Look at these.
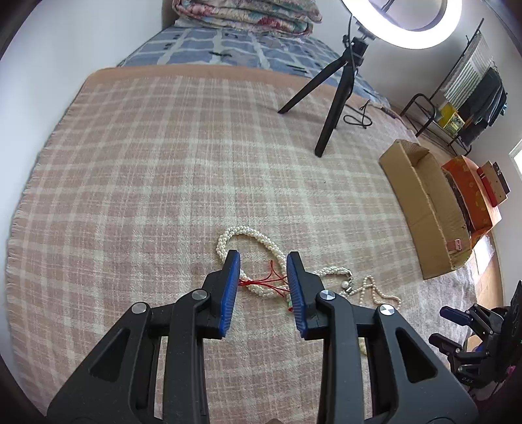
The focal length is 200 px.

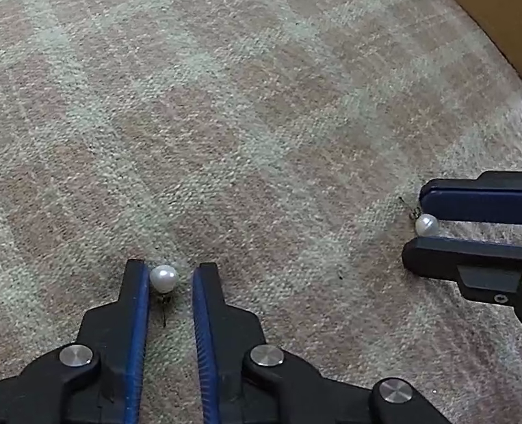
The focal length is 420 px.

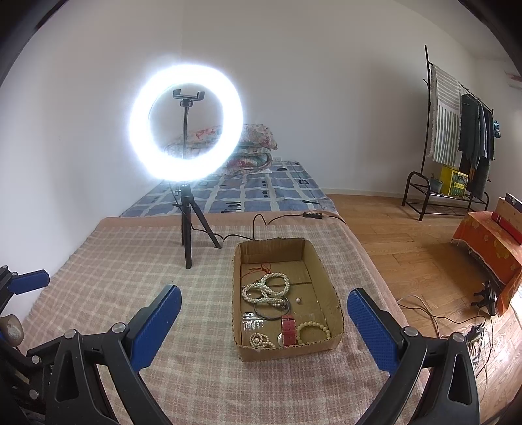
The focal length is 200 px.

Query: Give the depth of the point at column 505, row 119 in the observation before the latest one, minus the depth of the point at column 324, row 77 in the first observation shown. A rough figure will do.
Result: -0.08 metres
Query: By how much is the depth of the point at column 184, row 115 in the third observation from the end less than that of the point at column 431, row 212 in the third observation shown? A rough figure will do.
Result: 1.23 metres
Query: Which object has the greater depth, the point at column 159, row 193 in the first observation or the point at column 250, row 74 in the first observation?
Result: the point at column 250, row 74 in the first observation
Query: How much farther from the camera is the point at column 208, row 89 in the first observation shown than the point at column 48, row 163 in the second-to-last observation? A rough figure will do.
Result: 0.20 metres
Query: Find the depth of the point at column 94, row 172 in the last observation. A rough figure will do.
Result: about 0.59 metres
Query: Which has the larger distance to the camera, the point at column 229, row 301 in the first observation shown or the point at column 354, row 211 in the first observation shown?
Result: the point at column 354, row 211 in the first observation shown
